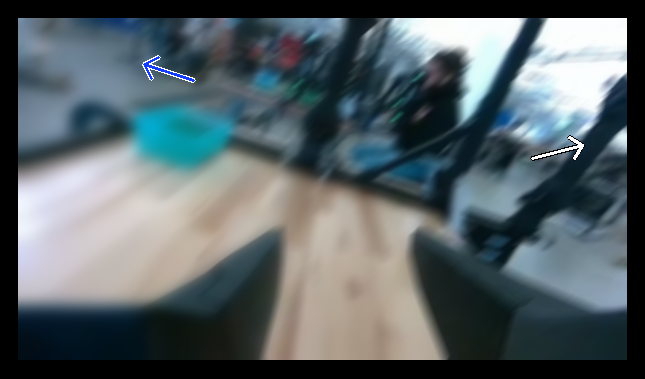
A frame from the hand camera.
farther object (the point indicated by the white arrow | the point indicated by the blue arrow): point indicated by the blue arrow
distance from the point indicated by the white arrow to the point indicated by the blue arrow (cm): 621
